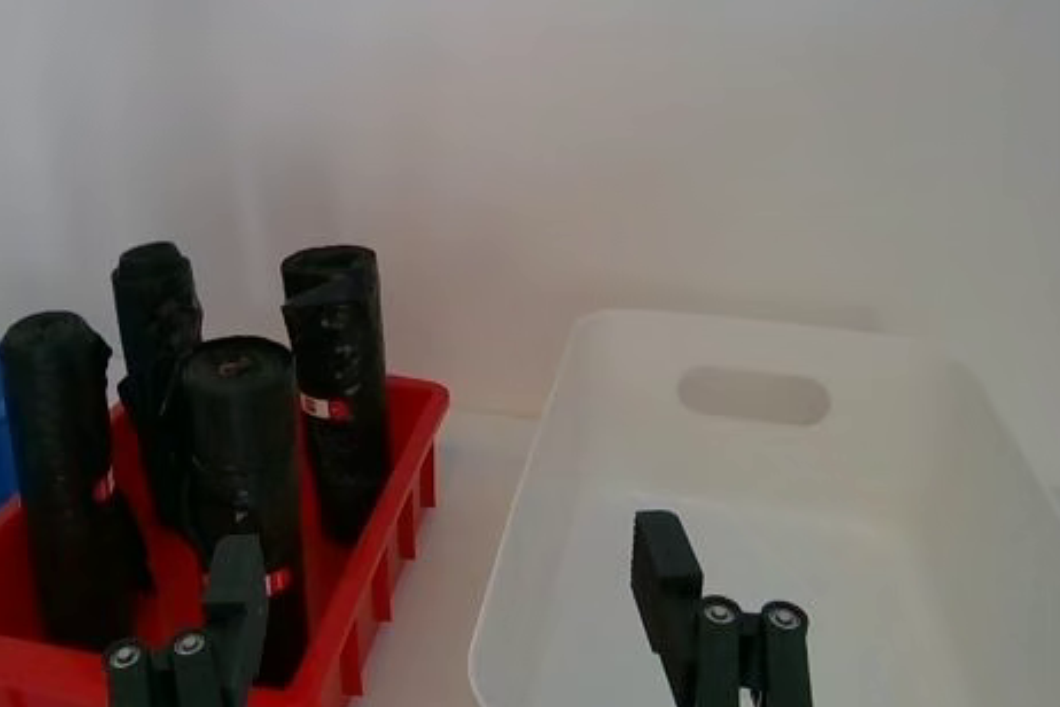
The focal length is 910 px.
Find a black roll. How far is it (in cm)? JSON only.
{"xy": [88, 554], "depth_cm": 39.1}
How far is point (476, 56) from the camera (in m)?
0.534
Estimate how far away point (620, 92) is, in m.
0.518
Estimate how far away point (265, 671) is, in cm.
37.1
